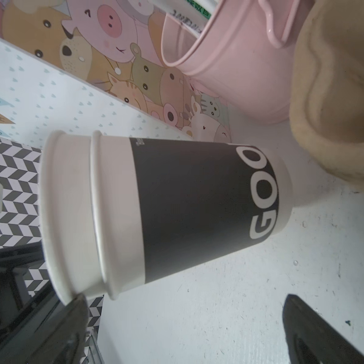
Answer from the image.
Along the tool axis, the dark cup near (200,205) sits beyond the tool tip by 2.5 cm.
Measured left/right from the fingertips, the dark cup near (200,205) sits 1.3 cm right.
